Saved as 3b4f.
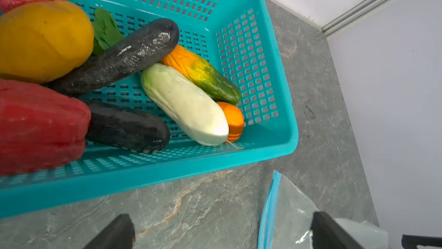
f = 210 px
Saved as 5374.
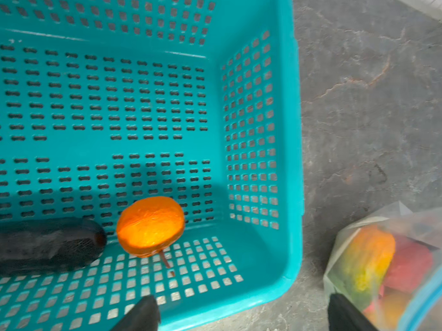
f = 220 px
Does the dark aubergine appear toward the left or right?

Left

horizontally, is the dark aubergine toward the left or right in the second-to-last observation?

Left

